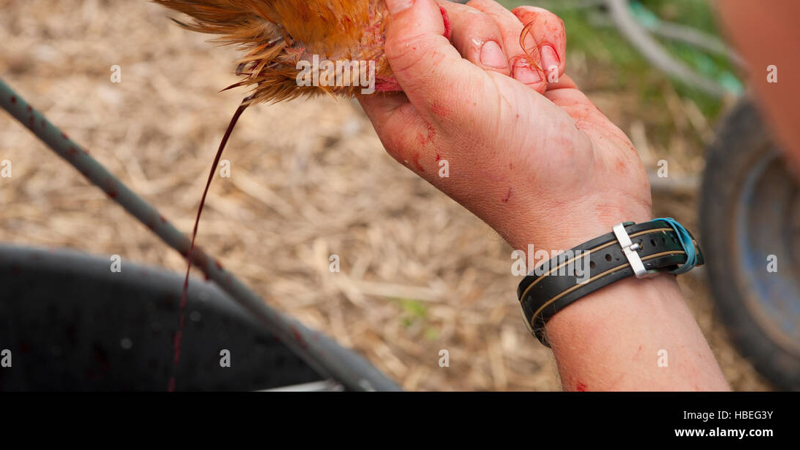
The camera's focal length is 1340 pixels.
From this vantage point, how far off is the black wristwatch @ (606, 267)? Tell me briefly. Looks like 47.5cm.
